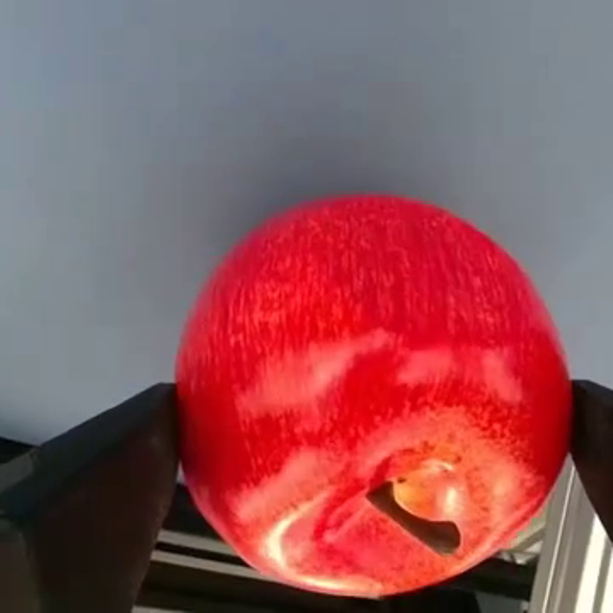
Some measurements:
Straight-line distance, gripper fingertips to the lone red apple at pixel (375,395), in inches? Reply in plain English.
Straight-line range from the fingertips to the lone red apple at pixel (375,395): 1.2 in.
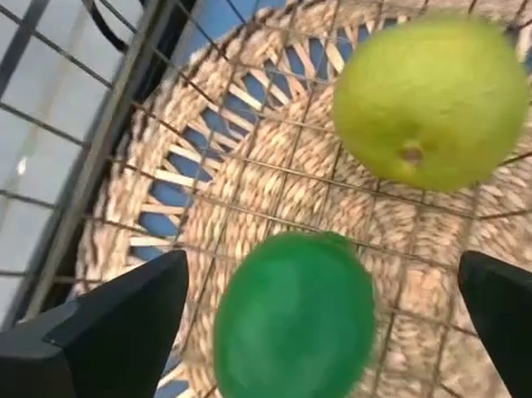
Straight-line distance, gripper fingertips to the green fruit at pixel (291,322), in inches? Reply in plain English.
Straight-line range from the fingertips to the green fruit at pixel (291,322): 2.0 in.
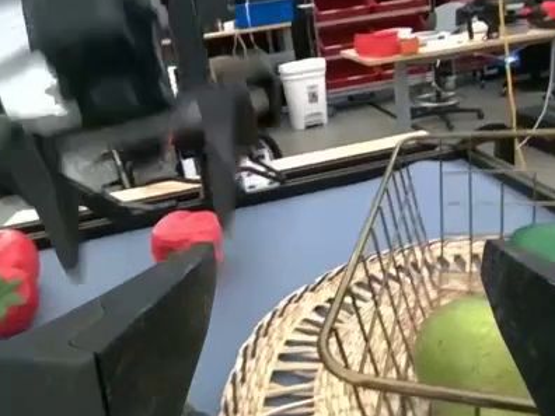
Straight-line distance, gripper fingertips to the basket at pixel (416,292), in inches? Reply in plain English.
Straight-line range from the fingertips to the basket at pixel (416,292): 11.9 in.
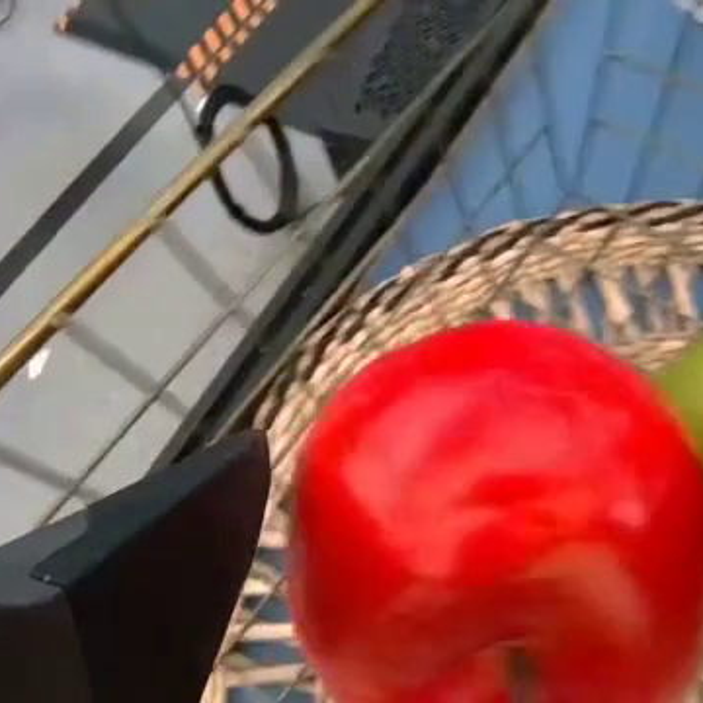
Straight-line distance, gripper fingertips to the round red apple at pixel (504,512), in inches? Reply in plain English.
Straight-line range from the fingertips to the round red apple at pixel (504,512): 0.9 in.
